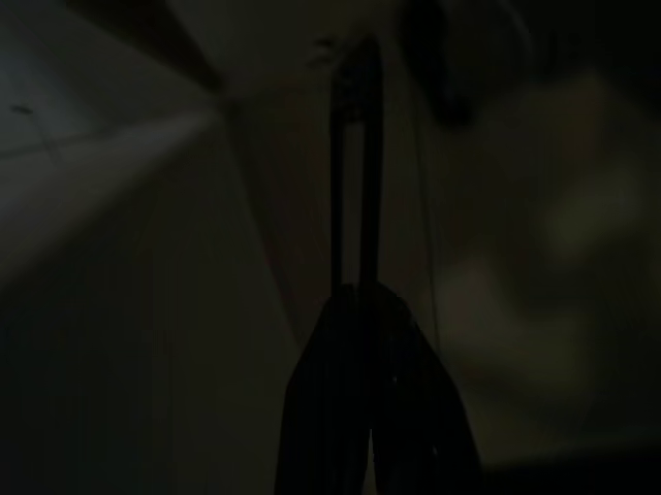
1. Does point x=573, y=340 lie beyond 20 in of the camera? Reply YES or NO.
YES.
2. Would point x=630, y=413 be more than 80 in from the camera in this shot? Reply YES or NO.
NO.
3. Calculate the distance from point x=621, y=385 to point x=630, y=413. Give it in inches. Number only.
2.6
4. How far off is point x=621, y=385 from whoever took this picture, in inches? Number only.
34.9
